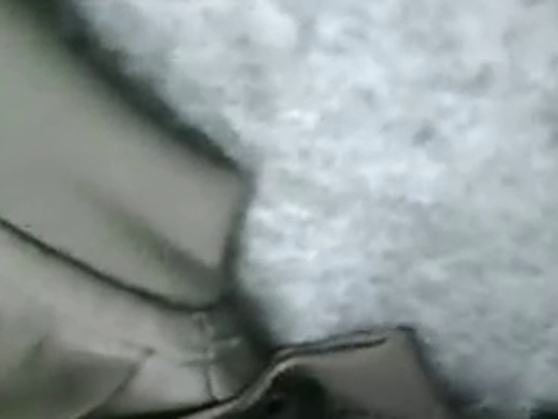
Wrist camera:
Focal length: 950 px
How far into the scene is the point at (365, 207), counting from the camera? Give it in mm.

108

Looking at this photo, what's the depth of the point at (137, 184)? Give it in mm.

106

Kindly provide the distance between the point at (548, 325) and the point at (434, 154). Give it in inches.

1.2

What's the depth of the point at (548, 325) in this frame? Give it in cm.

11.3

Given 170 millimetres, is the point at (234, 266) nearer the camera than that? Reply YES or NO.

YES

